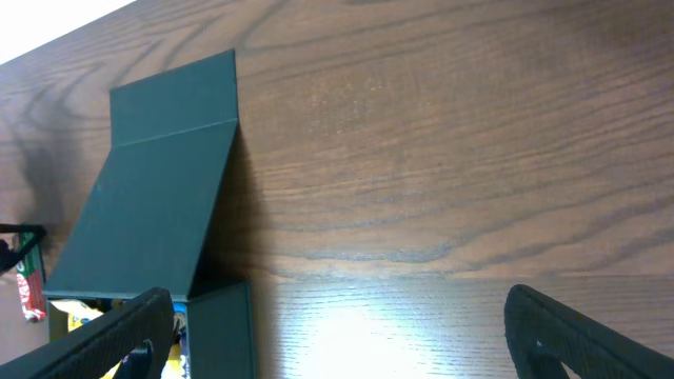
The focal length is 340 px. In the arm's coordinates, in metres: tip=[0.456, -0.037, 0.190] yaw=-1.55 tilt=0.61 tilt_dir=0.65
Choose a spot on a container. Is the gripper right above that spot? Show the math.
Container: pixel (158, 211)
Going straight down, the gripper lands at: (429, 243)
Error right in the image: about -0.255 m
Error up in the image: about 0.024 m
Image right, in the arm's axes = (cos(yaw), sin(yaw)) = (cos(-1.55), sin(-1.55)) = (0.021, -1.000)
Image up, in the arm's axes = (-sin(yaw), cos(yaw)) = (1.000, 0.021)
Move = error right * image right + error up * image up = -0.255 * (0.021, -1.000) + 0.024 * (1.000, 0.021) = (0.019, 0.256) m
Target = tip + move = (0.456, -0.037) + (0.019, 0.256) = (0.475, 0.219) m
Distance to move = sqrt(0.019^2 + 0.256^2) = 0.257 m
Lined up (within 0.02 m)? 0.257 >= 0.02, so no
